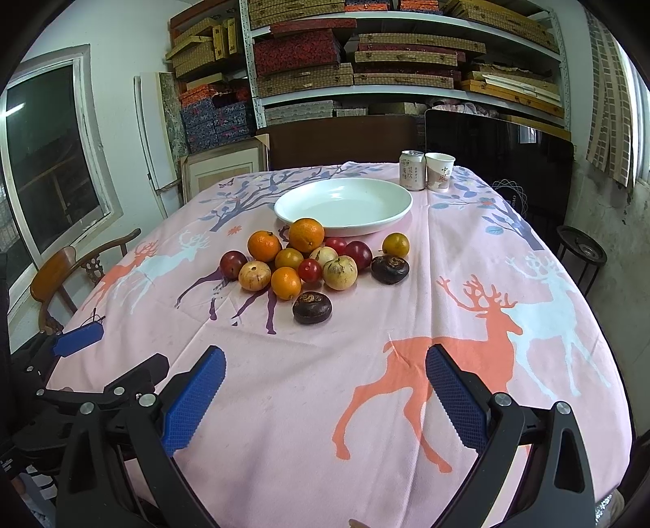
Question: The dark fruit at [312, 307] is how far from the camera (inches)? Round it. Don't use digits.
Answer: Ten inches

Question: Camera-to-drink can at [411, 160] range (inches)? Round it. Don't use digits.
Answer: Twenty inches

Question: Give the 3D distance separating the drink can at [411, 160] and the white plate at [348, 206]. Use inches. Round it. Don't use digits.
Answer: Eight inches

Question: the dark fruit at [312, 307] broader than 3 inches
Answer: No

